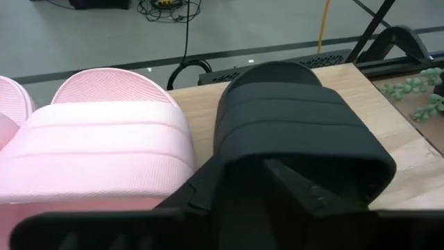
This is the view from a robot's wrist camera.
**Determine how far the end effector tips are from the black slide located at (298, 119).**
1.6 inches

